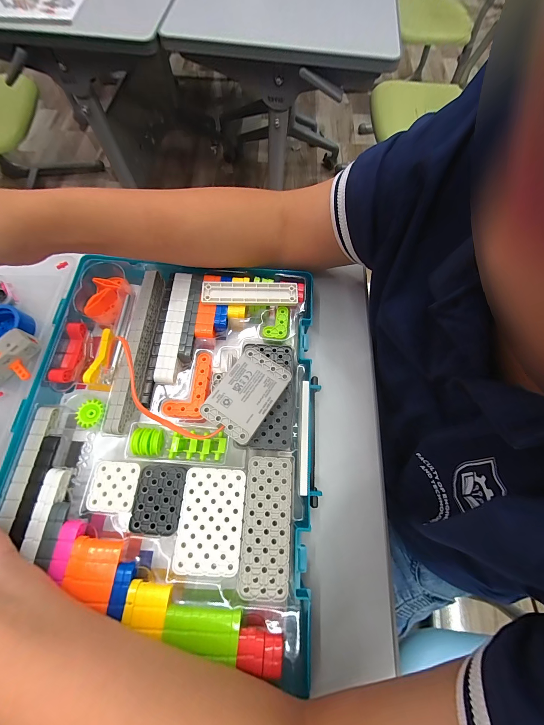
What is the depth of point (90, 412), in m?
0.250
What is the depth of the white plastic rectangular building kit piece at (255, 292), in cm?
28.6
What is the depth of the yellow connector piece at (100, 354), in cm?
26.8
